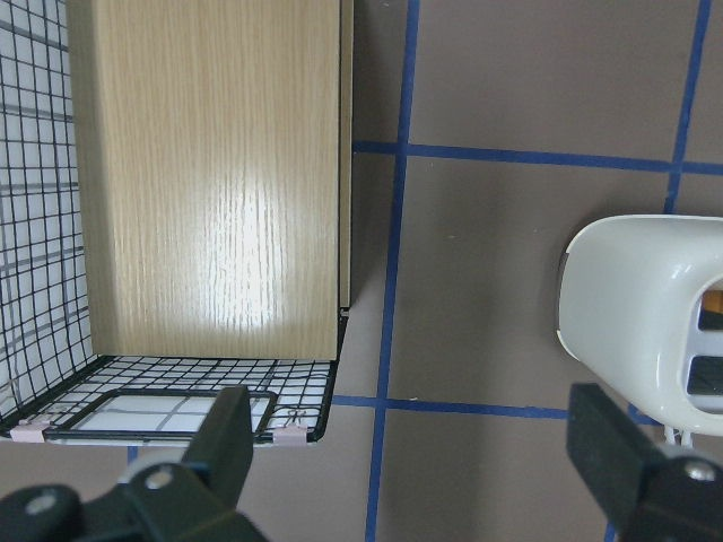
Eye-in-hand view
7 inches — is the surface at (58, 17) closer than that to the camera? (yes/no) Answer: no
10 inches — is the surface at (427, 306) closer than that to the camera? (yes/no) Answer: no
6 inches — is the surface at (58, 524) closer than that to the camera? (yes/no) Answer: yes
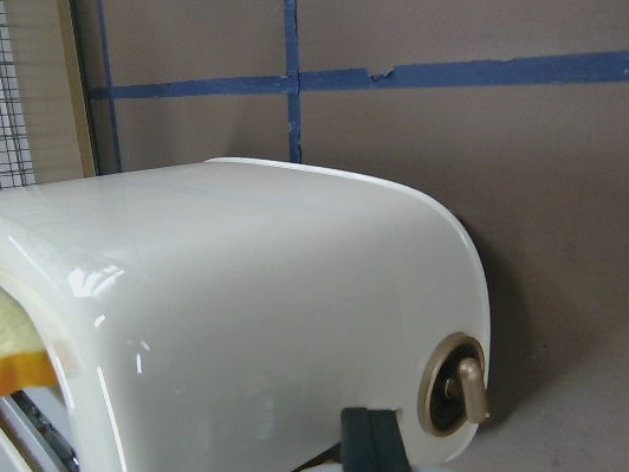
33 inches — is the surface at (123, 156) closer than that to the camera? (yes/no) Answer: yes
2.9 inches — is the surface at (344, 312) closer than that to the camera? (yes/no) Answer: no
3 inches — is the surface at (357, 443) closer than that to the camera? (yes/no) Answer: no
